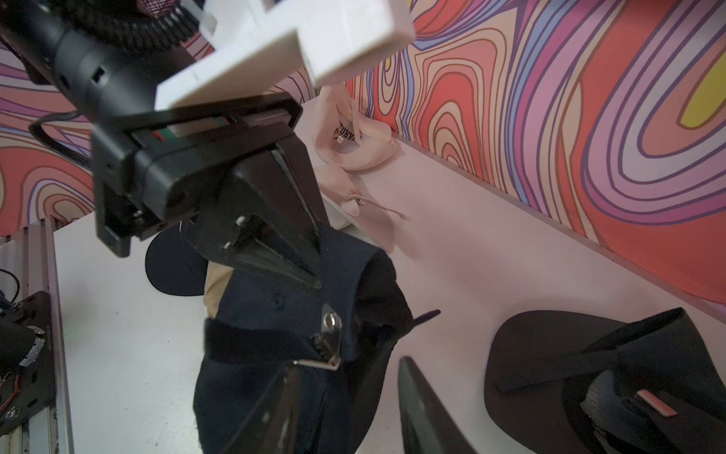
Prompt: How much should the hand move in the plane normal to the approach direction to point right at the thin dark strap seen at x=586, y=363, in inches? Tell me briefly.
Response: Shift 10.6 in right and 6.9 in down.

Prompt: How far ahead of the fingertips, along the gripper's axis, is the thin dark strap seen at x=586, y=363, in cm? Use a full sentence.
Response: For the fingertips to be even with the thin dark strap seen at x=586, y=363, the arm must advance 13.6 cm.

